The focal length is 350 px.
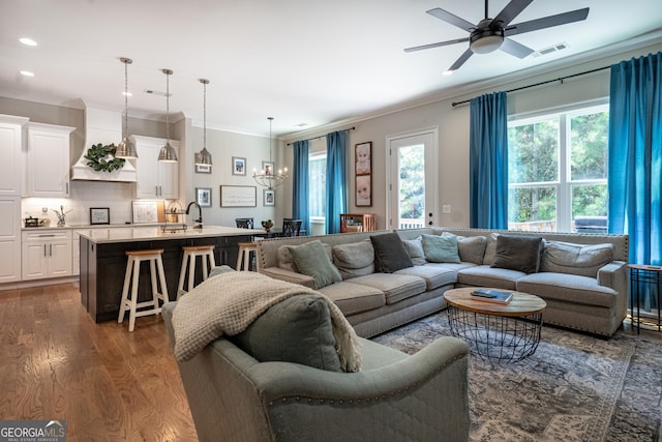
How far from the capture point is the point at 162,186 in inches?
262

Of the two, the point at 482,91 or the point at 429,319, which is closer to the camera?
the point at 429,319

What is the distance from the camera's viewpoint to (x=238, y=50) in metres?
3.88

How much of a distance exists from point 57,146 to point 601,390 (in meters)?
7.31

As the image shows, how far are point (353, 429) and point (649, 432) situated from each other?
187cm

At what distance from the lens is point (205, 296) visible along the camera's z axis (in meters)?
1.23

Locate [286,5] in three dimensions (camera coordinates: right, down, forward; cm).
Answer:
(-39, -187, 302)

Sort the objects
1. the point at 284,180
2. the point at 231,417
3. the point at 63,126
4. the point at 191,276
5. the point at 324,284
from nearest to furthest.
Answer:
1. the point at 231,417
2. the point at 324,284
3. the point at 191,276
4. the point at 63,126
5. the point at 284,180

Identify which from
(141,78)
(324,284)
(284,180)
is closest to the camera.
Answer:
(324,284)

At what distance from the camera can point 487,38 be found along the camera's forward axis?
8.64ft

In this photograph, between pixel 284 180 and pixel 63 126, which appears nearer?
pixel 63 126

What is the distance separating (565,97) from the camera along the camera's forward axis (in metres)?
4.27

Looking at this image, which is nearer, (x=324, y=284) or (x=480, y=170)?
(x=324, y=284)

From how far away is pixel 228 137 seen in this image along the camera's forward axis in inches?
296

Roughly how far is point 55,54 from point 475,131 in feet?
17.5

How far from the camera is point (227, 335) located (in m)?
1.14

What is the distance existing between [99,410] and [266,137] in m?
6.89

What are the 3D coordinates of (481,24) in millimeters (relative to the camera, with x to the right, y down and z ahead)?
(1135, -1483, 2627)

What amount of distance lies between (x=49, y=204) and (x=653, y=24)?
831 centimetres

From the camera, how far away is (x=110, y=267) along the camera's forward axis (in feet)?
12.0

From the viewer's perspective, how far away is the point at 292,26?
337 centimetres

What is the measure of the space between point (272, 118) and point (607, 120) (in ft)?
17.1

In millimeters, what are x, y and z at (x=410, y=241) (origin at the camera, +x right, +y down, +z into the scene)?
(993, 260, 4371)
